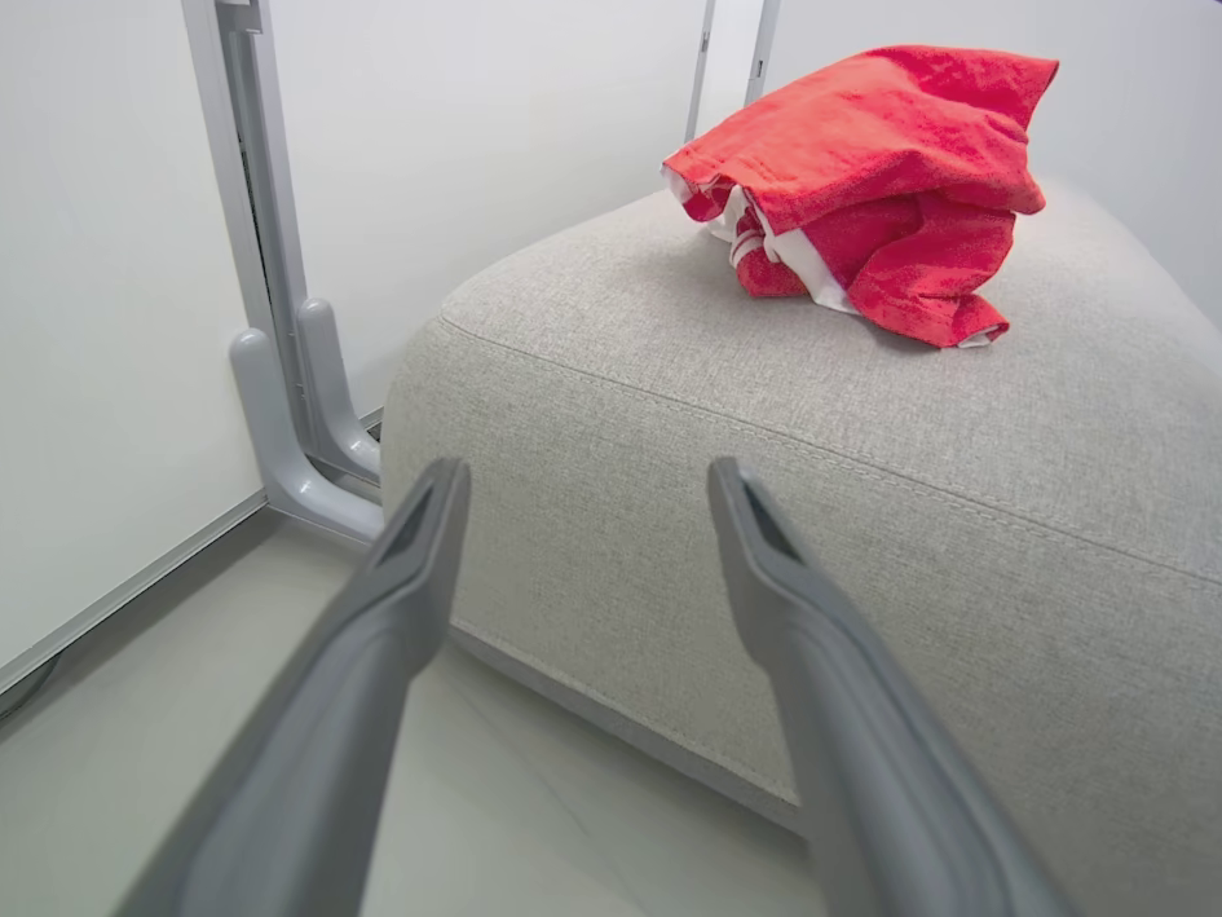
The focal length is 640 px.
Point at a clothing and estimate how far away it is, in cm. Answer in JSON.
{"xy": [883, 167], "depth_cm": 30.9}
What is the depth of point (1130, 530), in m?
0.258
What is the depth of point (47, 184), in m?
0.386
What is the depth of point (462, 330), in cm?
39.4
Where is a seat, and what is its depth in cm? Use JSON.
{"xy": [948, 502], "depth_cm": 27.8}
